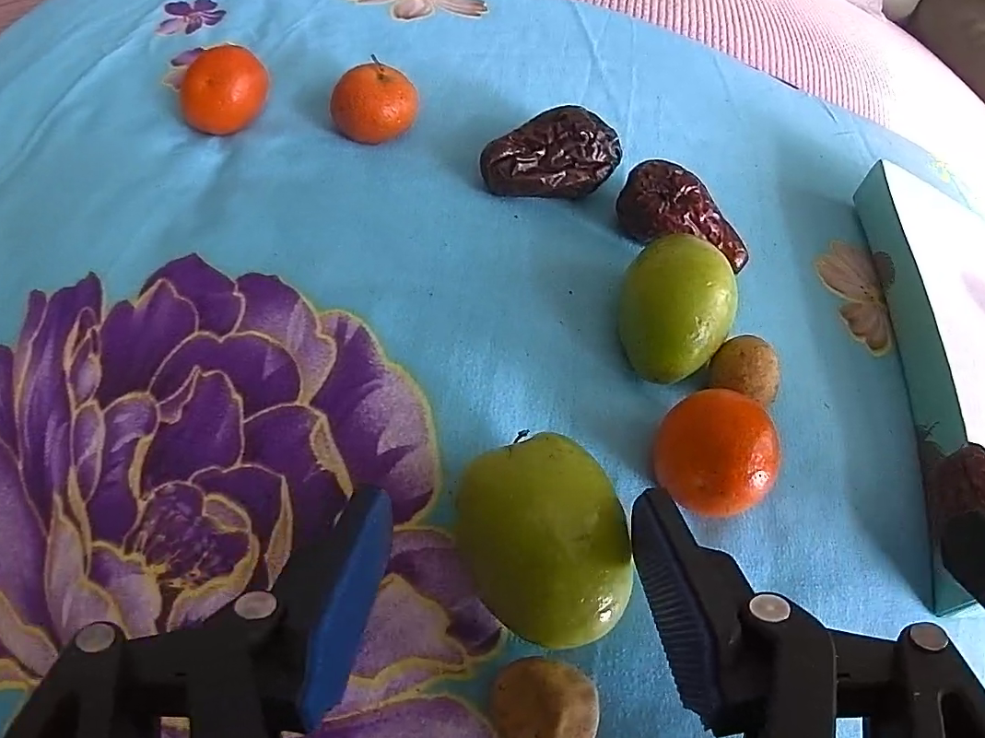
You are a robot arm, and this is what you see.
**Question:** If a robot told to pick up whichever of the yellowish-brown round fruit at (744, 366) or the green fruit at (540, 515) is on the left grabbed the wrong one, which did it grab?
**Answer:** the yellowish-brown round fruit

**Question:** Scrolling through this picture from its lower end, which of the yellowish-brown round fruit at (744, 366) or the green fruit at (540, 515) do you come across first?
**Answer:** the green fruit

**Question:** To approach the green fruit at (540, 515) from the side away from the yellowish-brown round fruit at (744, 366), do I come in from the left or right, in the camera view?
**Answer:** left

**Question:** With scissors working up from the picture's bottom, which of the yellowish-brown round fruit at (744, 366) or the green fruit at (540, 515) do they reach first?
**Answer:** the green fruit

